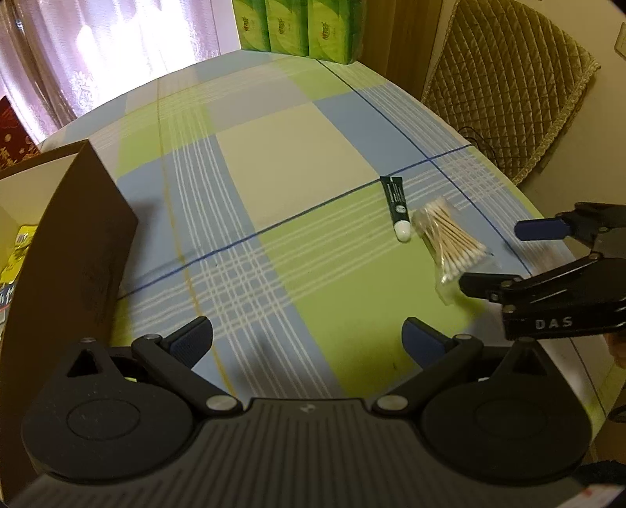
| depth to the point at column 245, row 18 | 0.432 meters |
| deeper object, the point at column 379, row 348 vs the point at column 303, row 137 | the point at column 303, row 137 |
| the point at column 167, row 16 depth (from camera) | 0.869 meters |
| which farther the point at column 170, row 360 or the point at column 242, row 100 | the point at column 242, row 100 |
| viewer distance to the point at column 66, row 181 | 0.161 meters |
